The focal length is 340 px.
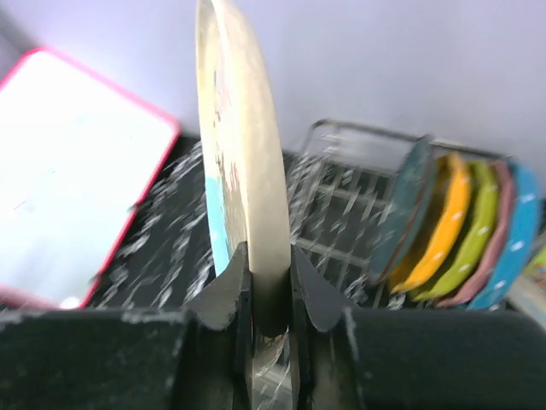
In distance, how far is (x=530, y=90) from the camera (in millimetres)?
385

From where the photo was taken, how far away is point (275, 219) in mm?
109

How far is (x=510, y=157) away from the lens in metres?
0.486

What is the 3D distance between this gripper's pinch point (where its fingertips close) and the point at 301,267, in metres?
0.038

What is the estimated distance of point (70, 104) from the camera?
24.82 inches

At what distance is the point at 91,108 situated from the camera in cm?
64.7

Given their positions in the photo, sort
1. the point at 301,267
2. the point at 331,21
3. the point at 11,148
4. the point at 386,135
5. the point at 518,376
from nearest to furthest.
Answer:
1. the point at 518,376
2. the point at 301,267
3. the point at 331,21
4. the point at 386,135
5. the point at 11,148

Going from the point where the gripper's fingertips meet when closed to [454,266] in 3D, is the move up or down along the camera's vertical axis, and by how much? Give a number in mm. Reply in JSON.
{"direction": "down", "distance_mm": 43}

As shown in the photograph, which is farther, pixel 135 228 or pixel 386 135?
pixel 135 228

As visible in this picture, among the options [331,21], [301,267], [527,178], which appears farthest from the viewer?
[331,21]

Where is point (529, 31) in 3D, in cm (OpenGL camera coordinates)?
(25.2, 17.7, -33.0)

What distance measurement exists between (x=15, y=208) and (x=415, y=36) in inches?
25.90

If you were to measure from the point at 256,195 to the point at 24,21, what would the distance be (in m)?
0.723

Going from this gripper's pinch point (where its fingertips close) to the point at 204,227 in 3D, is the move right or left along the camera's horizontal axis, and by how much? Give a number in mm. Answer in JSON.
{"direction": "left", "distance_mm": 134}

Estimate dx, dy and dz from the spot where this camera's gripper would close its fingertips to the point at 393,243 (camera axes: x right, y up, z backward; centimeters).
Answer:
(14.3, -2.2, -25.1)

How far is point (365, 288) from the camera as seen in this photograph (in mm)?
527

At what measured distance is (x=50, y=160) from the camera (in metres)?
0.598

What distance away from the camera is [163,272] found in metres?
0.603

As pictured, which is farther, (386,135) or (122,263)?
(122,263)

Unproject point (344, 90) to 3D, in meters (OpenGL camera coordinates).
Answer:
(0.098, 0.169, -0.480)

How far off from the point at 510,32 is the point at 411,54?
9.7 centimetres

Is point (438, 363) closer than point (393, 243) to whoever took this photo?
Yes

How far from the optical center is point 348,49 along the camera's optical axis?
1.368 feet

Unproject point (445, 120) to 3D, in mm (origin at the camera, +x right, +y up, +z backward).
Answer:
(239, 124, -469)

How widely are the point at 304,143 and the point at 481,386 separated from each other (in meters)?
0.608

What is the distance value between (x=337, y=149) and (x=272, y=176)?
51.8cm

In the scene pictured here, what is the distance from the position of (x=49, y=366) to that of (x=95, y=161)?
2.266 ft
